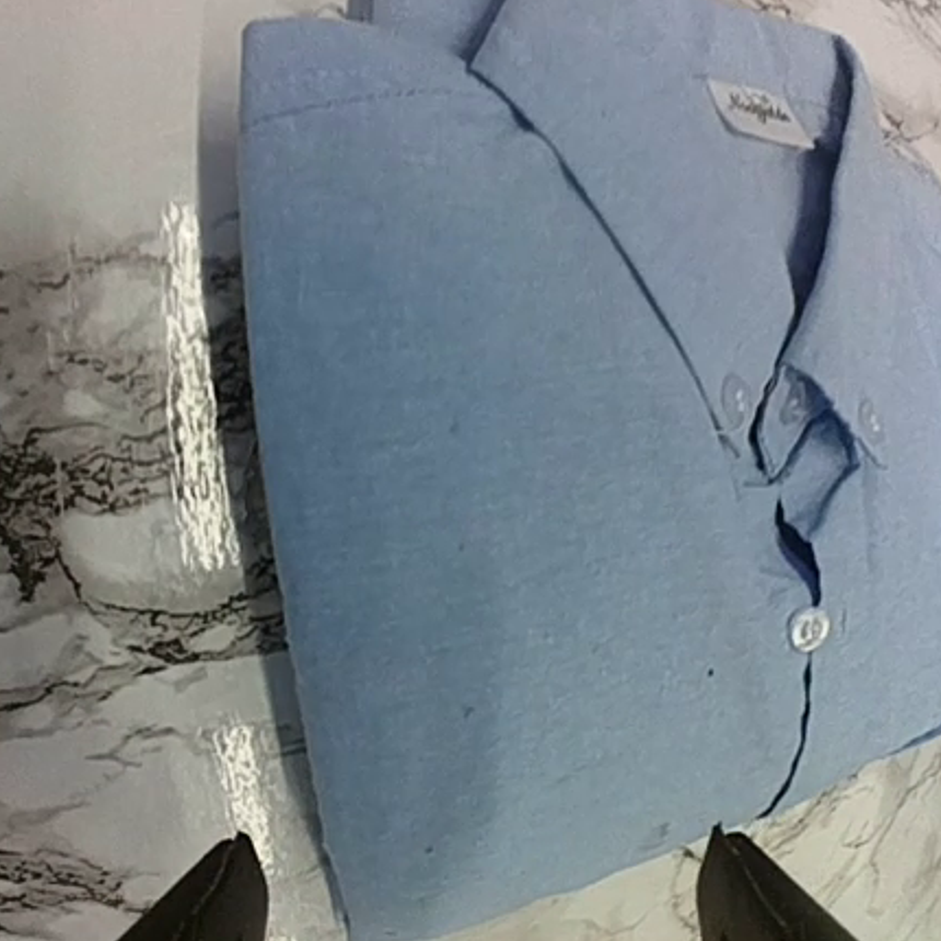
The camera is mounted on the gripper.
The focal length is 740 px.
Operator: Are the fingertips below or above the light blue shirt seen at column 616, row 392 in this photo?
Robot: below
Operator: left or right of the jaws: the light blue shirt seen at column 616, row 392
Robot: right
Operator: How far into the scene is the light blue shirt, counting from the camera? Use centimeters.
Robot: about 14.1 cm
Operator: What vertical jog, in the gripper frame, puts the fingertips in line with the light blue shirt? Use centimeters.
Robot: up: 4.7 cm
